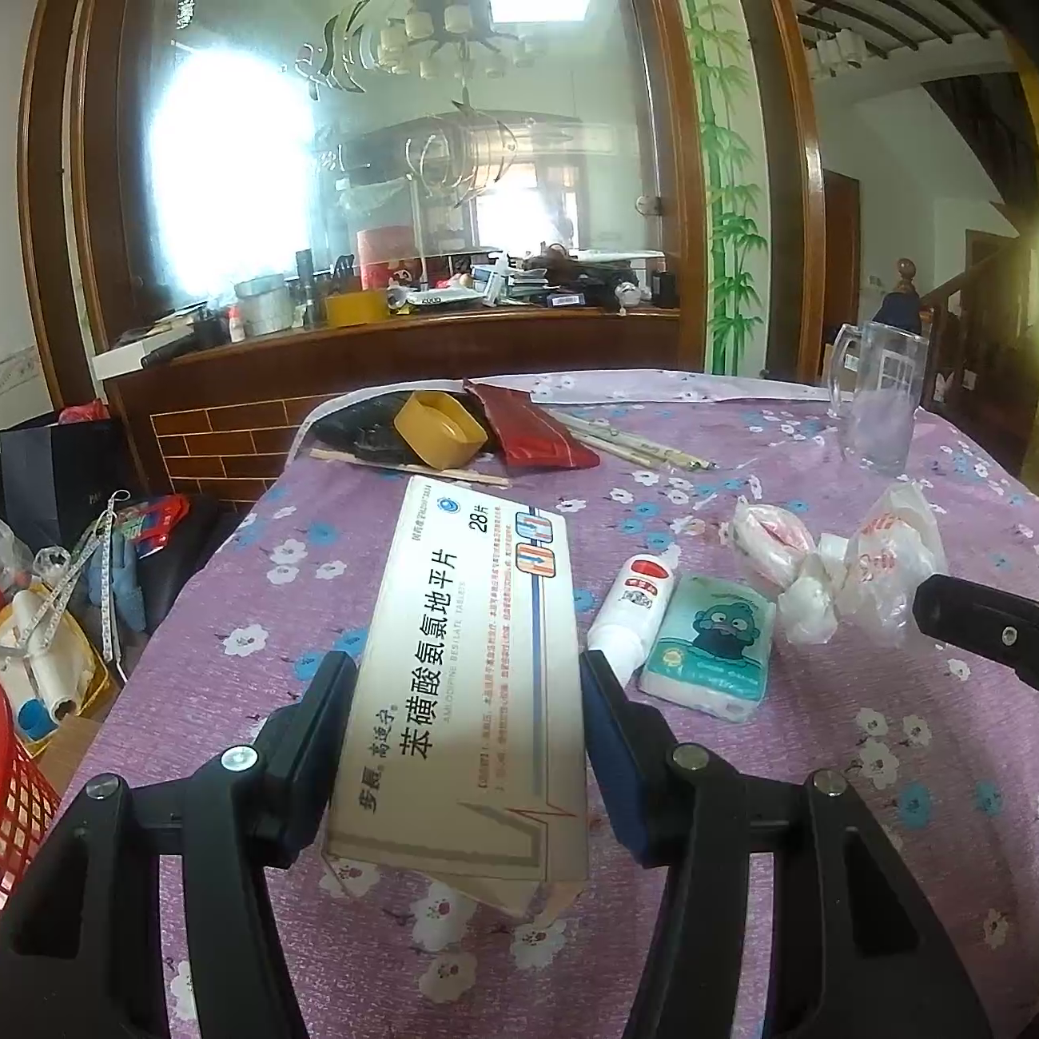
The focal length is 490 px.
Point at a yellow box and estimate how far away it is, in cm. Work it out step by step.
Pixel: (442, 430)
Endpoints: (407, 399), (470, 461)
Size in pixels = sqrt((470 - 407)^2 + (461 - 399)^2) = 88 px
Physical size ≈ 7.3 cm
Depth = focal length * physical size / size in pixels = 490 * 7.3 / 88 = 40.6 cm
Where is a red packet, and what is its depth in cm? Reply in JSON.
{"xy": [534, 432], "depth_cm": 40.7}
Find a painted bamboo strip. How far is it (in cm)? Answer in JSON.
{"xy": [730, 185], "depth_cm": 67.5}
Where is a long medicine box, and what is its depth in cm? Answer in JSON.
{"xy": [470, 640], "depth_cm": 11.2}
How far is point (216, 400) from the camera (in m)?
0.850
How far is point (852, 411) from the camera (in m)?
0.390
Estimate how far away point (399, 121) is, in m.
0.690
